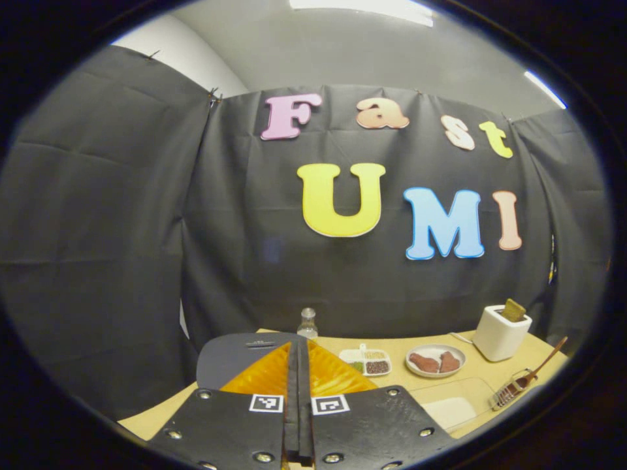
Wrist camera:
### Find the depth of the divided dish @ x=367, y=361. Round it. Answer in a sentence.
Its depth is about 52 cm.

### I need to know if the small bottle @ x=307, y=322 is closer than 40 cm to the camera.
no

### Is it the case that pixel x=288, y=136 lies farther from the camera than pixel x=161, y=318?
yes

### Quick one: depth of pixel x=383, y=219? Round it. Tell me briefly.
About 77 cm.

### Estimate the distance between the camera and pixel x=251, y=136. Round it. Tell me briefly.
Roughly 88 cm from the viewpoint.

### Estimate the camera's range to pixel x=319, y=286. Round it. Tell me briefly.
78 cm or so.

